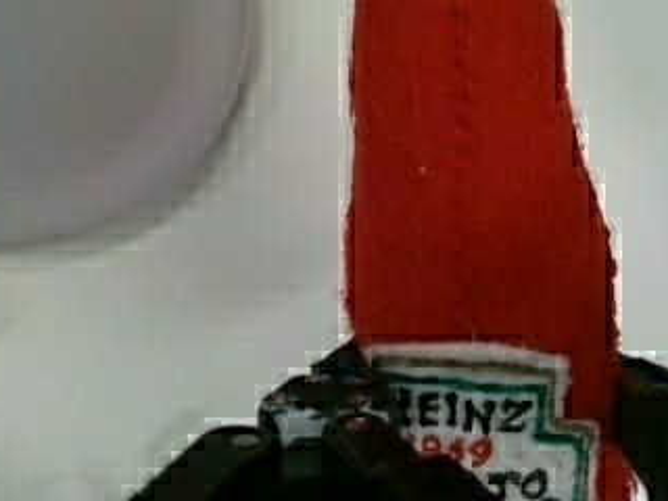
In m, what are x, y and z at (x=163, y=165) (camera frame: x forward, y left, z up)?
(0.333, 0.087, 0.043)

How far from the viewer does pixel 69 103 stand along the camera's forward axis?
12.85 inches

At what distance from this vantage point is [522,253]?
13.2cm

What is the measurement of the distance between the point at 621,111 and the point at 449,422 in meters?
0.251

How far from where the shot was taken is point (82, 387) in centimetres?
32.3

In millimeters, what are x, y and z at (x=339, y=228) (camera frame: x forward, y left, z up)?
(325, -3, 11)

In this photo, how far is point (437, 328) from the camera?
130 millimetres

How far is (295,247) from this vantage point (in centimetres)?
32.5

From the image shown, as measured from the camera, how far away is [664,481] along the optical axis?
125mm

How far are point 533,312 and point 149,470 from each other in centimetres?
24.1

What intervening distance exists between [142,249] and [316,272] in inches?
3.55

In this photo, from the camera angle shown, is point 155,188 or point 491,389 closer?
point 491,389

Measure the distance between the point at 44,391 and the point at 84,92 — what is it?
0.149m

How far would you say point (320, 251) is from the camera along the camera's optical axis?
32.3 cm

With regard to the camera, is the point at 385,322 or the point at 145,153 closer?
the point at 385,322

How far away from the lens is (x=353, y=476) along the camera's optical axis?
0.096 metres

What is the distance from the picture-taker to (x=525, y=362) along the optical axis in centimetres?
13.0

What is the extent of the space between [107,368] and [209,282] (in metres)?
0.065

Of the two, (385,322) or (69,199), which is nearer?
(385,322)

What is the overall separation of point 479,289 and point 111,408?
0.800 ft

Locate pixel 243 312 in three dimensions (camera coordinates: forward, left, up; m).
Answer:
(0.321, 0.045, -0.031)
